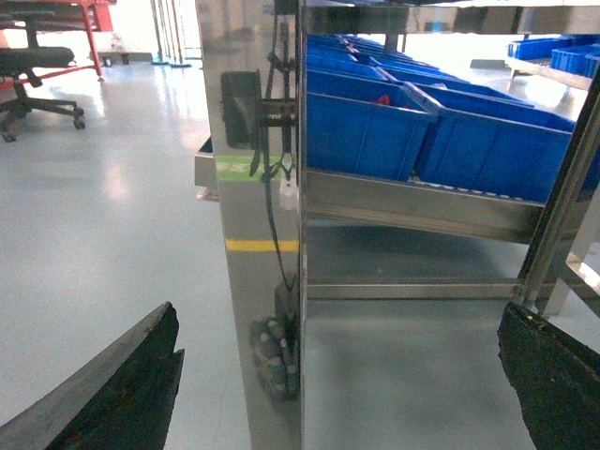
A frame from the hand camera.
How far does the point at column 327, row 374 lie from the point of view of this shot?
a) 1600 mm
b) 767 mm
b
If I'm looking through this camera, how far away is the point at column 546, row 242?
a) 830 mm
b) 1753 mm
a
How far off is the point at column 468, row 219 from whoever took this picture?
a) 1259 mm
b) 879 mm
b
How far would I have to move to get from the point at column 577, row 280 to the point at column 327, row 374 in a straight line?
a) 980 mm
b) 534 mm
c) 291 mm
b
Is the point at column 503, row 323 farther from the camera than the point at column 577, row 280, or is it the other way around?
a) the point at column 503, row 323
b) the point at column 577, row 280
b
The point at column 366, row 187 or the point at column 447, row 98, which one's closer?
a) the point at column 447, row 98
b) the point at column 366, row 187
b
